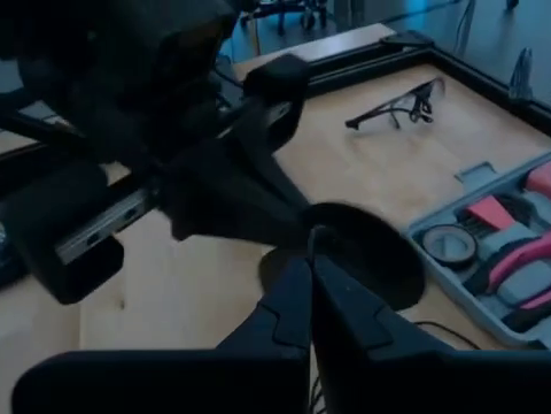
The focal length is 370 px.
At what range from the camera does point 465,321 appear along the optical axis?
278 mm

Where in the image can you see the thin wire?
(312, 239)

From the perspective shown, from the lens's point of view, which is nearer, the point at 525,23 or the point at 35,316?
the point at 35,316

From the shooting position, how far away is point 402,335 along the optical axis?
0.203 ft

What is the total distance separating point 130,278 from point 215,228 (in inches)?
7.81

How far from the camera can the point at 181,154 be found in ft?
0.568

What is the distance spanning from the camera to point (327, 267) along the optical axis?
9.6 centimetres

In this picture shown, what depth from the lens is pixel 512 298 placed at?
27.2cm

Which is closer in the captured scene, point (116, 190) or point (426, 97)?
point (116, 190)

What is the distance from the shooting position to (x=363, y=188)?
0.394 m

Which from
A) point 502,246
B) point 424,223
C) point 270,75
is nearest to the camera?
point 270,75

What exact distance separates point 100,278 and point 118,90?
3.56 inches

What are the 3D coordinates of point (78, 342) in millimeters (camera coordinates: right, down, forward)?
(-167, 114, 311)

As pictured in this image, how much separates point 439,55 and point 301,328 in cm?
57.9

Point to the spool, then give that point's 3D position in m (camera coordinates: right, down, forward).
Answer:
(364, 255), at (0.039, 0.022, 0.164)

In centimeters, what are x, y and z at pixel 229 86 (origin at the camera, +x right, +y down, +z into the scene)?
(-6.6, -16.9, 52.3)

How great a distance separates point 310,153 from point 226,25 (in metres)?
0.283

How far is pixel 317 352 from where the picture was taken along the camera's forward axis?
0.292 ft

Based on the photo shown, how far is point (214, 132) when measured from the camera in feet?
0.626
